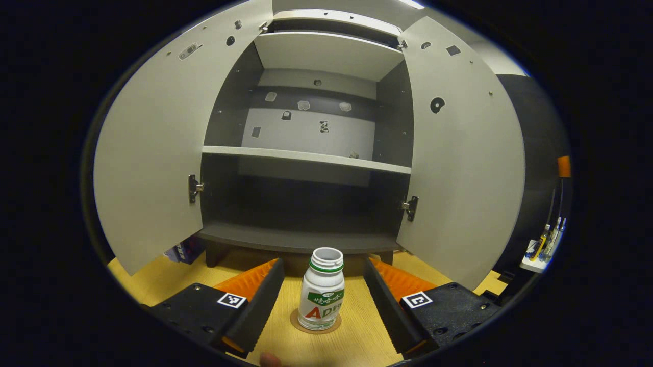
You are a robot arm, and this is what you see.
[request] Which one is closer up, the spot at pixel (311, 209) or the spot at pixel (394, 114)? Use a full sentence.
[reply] Of the spot at pixel (311, 209) and the spot at pixel (394, 114), the one in front from the camera's view is the spot at pixel (394, 114).
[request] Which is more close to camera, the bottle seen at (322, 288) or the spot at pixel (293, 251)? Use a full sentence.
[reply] In this photo, of the bottle seen at (322, 288) and the spot at pixel (293, 251), the one closer to the camera is the bottle seen at (322, 288).
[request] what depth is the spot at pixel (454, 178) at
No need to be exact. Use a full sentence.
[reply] Relative to the camera, the spot at pixel (454, 178) sits at a depth of 0.21 metres.
